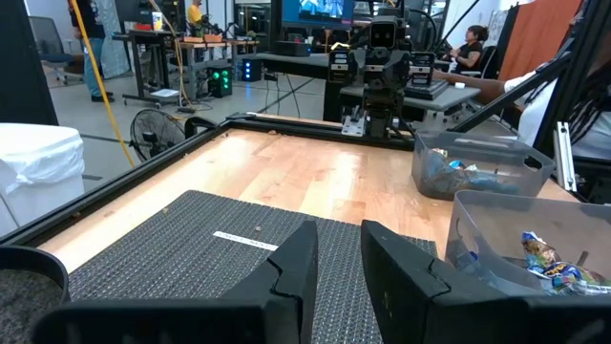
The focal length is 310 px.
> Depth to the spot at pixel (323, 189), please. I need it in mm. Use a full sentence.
The distance from the camera to the spot at pixel (323, 189) is 504 mm.
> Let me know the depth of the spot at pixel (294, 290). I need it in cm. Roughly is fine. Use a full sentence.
The camera is separated from the spot at pixel (294, 290) by 6 cm.
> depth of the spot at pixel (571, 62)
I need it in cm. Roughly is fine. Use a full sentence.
The spot at pixel (571, 62) has a depth from the camera of 58 cm.
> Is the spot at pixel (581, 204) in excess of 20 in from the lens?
no
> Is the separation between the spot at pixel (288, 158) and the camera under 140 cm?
yes
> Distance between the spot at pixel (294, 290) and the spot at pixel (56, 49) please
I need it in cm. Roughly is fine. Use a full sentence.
The direct distance between the spot at pixel (294, 290) and the spot at pixel (56, 49) works out to 520 cm.
